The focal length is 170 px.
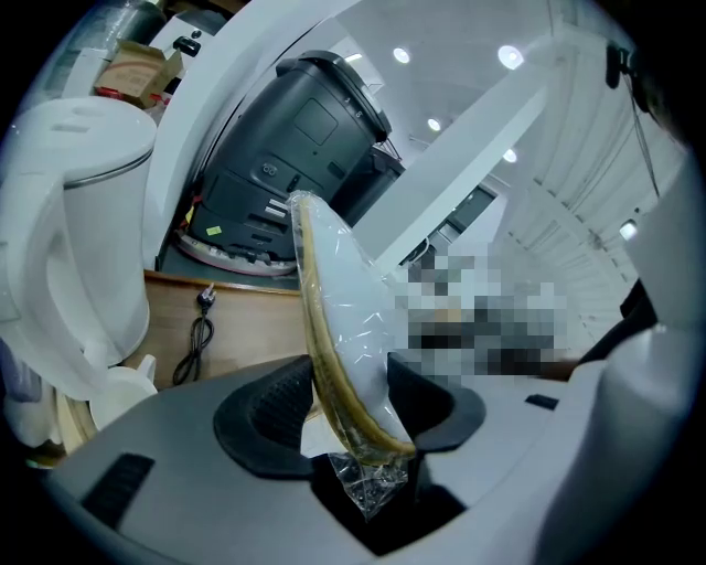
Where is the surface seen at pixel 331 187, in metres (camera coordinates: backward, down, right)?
(-0.750, -0.443, -0.096)

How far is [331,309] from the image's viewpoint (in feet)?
0.34

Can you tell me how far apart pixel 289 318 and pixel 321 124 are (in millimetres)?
691

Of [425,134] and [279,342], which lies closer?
[279,342]

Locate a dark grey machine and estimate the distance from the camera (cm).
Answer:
(299, 142), 51.1 cm

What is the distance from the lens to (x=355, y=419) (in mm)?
80

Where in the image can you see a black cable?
(199,332)

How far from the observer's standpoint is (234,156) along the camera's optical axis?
447mm

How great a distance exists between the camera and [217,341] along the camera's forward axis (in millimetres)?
229

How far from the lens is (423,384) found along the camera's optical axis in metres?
0.06

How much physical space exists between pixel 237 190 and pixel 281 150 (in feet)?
0.74

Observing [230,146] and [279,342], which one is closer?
[279,342]

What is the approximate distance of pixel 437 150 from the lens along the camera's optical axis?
0.63 meters

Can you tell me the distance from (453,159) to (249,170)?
0.85 meters

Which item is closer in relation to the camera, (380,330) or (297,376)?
(297,376)

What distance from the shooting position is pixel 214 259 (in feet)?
2.06

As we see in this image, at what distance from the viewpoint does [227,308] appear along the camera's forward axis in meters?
0.28

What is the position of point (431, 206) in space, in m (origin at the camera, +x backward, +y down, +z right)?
(-0.642, -0.304, 0.346)

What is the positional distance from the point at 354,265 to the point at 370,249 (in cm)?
67.1
